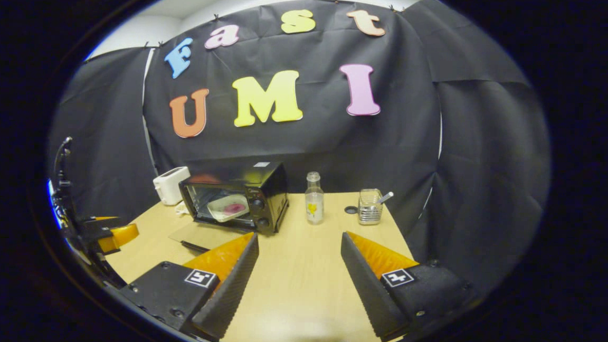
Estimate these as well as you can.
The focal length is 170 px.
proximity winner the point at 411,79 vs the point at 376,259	point at 376,259
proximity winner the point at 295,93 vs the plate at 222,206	plate at 222,206
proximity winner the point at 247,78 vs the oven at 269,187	oven at 269,187
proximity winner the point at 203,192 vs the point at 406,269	point at 406,269
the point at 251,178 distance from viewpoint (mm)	475
